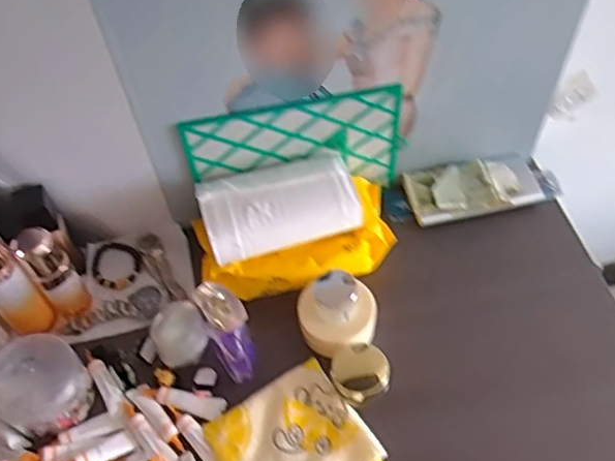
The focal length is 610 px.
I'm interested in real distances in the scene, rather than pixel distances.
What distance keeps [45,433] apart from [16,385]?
66 mm

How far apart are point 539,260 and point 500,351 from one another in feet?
0.372

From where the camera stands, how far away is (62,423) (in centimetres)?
58.2

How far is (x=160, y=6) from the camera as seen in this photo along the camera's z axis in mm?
489

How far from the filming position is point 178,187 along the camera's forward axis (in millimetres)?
664

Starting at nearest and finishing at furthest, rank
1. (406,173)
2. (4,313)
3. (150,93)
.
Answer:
(150,93), (4,313), (406,173)

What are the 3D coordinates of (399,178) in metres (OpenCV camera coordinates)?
(0.110, -0.062, 0.732)

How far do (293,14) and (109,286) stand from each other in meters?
0.360

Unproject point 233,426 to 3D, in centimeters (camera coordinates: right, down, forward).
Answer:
(-7.0, 18.4, 57.3)

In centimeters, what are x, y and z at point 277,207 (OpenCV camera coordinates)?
(-3.0, -2.3, 61.8)

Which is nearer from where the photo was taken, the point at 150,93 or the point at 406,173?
the point at 150,93

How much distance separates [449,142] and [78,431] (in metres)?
0.495

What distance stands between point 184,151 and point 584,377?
471 mm

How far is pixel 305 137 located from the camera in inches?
25.28

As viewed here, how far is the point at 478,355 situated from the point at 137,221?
416 millimetres

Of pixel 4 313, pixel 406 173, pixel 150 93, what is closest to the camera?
pixel 150 93

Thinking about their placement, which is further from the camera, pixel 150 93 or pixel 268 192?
pixel 268 192

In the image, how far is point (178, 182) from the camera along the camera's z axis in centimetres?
65.8

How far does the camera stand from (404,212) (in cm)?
71.8

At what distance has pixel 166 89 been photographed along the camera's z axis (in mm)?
565

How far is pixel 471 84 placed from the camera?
2.072ft

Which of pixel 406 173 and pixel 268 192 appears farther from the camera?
pixel 406 173

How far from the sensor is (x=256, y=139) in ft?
2.061
